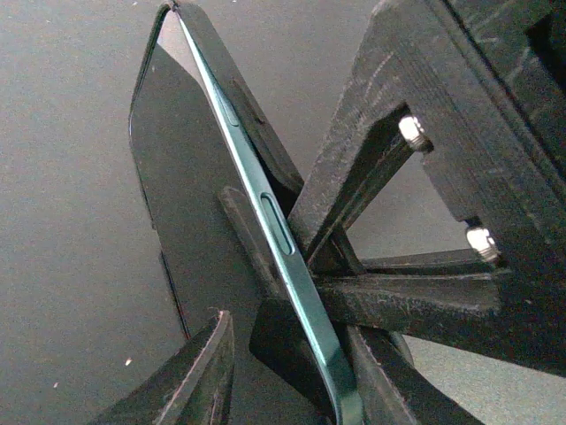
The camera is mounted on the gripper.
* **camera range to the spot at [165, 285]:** 18 cm.
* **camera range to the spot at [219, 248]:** 12 cm.
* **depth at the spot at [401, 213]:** 20 cm.
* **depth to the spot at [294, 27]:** 28 cm.
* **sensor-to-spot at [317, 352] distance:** 8 cm.
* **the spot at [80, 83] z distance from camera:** 25 cm.
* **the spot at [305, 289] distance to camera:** 8 cm.
